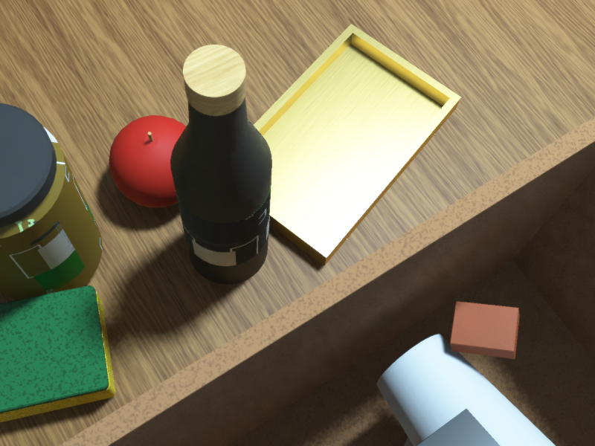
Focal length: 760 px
Any idea how far the tray at pixel 346,138 is from the bottle at pixel 222,170?
Answer:
About 0.218 m
Tell me the distance from the viewpoint to the block at pixel 485,329.
Answer:
About 0.425 m
What's the camera depth reading for the spot at 282,189?
Answer:
About 0.595 m
Between the tray at pixel 346,138 and the bottle at pixel 222,170, what's closest to the camera?
Answer:
The bottle
Straight-line distance, the block at pixel 485,329 to the spot at 520,294?
Answer:
About 0.160 m
